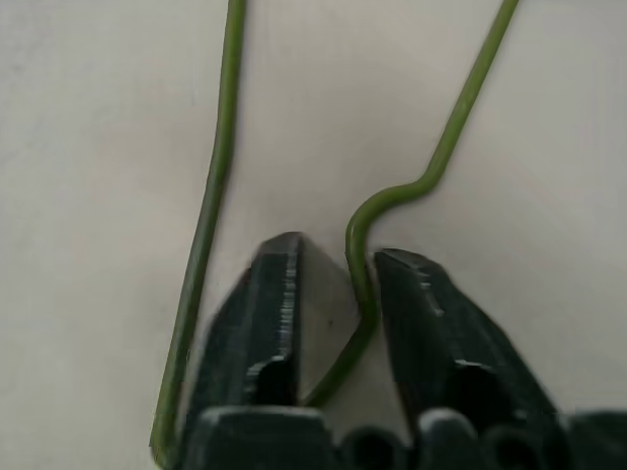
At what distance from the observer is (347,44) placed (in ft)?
0.379

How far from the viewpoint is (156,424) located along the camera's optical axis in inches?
3.69

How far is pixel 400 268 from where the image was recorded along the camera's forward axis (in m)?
0.083

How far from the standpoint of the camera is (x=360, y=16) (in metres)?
0.117

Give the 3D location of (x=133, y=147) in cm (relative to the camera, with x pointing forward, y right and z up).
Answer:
(10.5, -4.7, 2.3)

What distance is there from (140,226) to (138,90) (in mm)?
37

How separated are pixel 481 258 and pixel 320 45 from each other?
2.97 inches

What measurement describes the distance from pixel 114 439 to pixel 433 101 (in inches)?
4.76

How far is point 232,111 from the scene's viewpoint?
0.355 feet

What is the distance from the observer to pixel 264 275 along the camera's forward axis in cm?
7.5

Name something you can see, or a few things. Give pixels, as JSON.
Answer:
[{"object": "wire hanger", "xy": [468, 105]}]

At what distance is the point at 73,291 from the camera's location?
0.098 m

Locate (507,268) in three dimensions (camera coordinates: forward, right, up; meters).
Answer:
(0.110, 0.054, -0.009)

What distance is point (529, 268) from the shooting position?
0.111 m

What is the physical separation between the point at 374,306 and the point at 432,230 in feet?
0.087
